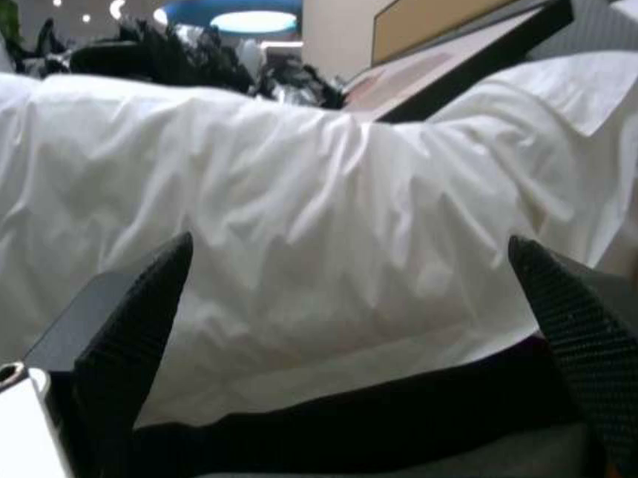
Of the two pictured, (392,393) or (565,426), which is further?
(565,426)

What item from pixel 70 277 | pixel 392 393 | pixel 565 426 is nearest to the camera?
pixel 70 277

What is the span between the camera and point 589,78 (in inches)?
17.09

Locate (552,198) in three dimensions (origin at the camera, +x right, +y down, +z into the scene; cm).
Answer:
(27.5, -3.5, 42.2)

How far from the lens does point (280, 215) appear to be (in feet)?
1.222

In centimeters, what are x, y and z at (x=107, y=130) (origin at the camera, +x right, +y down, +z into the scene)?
(-20.8, -8.0, 35.3)

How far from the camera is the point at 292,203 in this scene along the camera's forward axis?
0.375m

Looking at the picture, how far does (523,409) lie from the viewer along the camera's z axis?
0.615 m

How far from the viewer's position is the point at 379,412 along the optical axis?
1.666 ft

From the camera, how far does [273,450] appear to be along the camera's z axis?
1.593 feet

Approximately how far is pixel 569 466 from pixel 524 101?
539mm

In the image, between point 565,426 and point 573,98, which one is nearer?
point 573,98

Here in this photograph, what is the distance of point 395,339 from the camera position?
0.417 metres

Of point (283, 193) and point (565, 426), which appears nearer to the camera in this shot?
point (283, 193)

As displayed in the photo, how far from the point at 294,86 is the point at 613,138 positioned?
2.508 ft

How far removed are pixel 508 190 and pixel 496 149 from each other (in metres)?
0.042

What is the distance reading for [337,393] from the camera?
46.6cm

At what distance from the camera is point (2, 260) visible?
0.327 meters

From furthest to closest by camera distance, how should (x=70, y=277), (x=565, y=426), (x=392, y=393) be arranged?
1. (x=565, y=426)
2. (x=392, y=393)
3. (x=70, y=277)

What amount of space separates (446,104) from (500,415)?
393mm

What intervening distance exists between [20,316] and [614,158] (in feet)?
2.096

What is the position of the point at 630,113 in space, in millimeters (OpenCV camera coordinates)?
(358, -109, 409)

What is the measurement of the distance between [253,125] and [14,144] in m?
0.220
